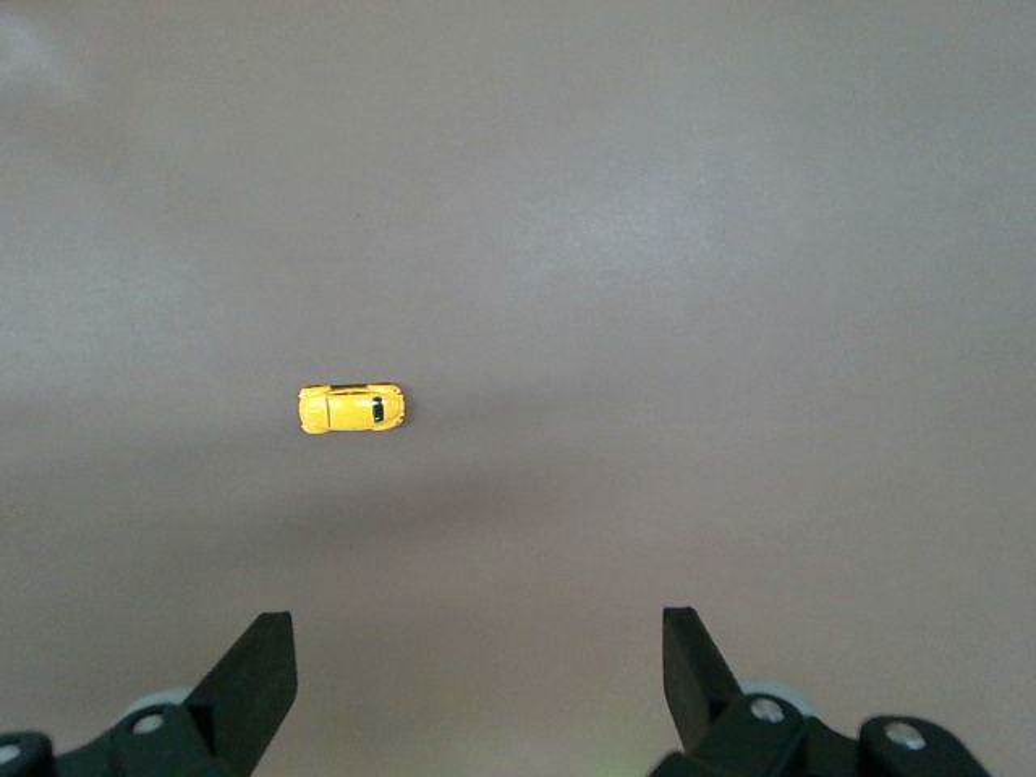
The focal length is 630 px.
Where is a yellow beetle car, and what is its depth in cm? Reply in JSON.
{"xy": [350, 408], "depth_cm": 61.1}
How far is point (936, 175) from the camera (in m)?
0.588
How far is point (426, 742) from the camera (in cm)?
69.5
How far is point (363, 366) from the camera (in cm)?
63.4
